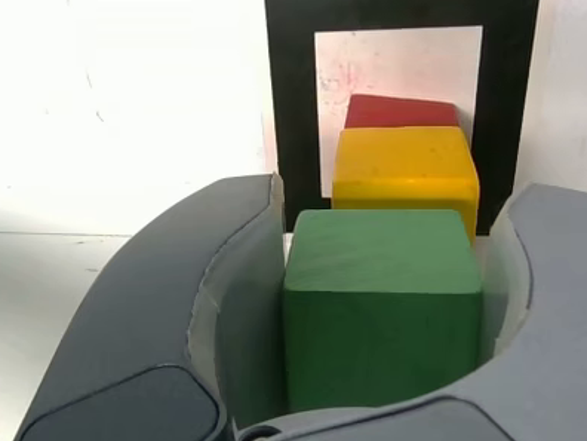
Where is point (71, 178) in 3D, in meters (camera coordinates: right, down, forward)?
(-0.104, -0.019, 0.268)

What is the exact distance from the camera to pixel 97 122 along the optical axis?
0.252 meters

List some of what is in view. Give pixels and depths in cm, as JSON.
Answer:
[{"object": "yellow cube", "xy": [403, 183], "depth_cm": 16.2}, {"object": "green cube", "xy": [380, 305], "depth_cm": 11.0}, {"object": "red cube", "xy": [400, 112], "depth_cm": 22.1}]

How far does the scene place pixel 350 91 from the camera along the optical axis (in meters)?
0.230

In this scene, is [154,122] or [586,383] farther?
[154,122]

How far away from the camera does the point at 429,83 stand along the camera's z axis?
0.735 ft

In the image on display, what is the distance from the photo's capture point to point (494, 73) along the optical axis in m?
0.219

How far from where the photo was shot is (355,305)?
0.111 meters

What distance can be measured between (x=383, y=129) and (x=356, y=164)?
0.085 ft

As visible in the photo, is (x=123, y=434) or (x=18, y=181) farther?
(x=18, y=181)

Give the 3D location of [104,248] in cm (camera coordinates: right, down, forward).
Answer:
(-9.4, 1.4, 28.6)

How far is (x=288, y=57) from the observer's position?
0.226 metres

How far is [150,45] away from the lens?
231 mm

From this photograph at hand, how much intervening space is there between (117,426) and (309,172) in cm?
19.0

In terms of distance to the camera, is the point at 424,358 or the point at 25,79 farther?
the point at 25,79

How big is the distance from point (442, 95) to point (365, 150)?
6.3 centimetres

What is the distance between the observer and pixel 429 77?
0.223 meters

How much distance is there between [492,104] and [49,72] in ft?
0.596
